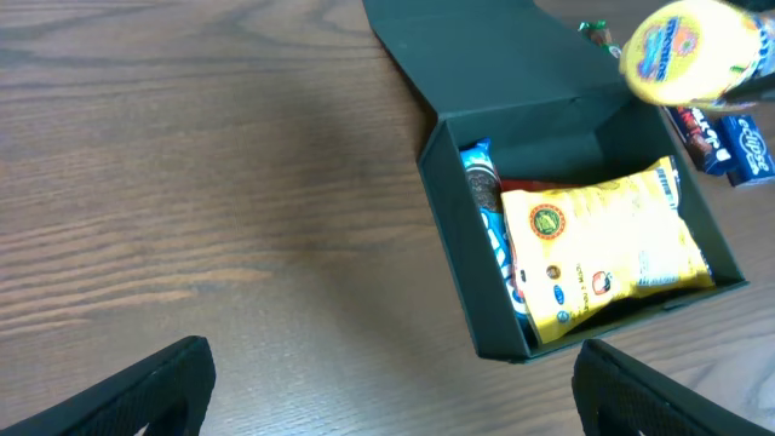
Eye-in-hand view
Q1. Lateral offset, tool tip to the box at (517, 82) (cm)? Round it.
A1. Right by 11 centimeters

Q2. Lateral offset, tool tip to the Oreo packet at (482, 177) (cm)? Round it.
A2. Right by 8 centimeters

Q3. What is the projected distance from the fingertips to the box at (517, 82) along the approach direction (cm)? Round it.
A3. About 28 centimeters

Q4. In the wrist camera's image, what's the vertical gap between the box at (517, 82) and the gripper's pointing direction (cm)? Round it.
A4. Up by 3 centimeters

Q5. Is the Oreo packet at (482, 177) still farther away than 10 centimeters along the line the tool tip is pointing?
A5. Yes

